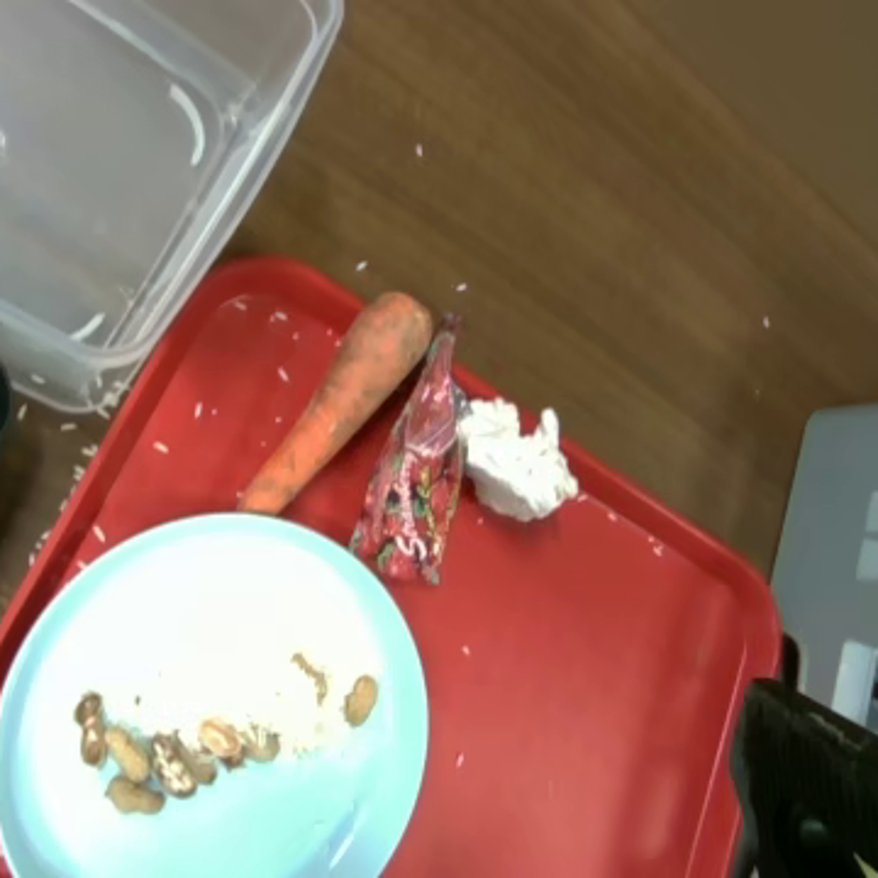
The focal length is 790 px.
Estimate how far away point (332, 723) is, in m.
0.362
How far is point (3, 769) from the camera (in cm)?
29.3
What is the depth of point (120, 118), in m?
0.364
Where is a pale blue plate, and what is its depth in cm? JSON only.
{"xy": [308, 815], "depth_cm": 35.2}
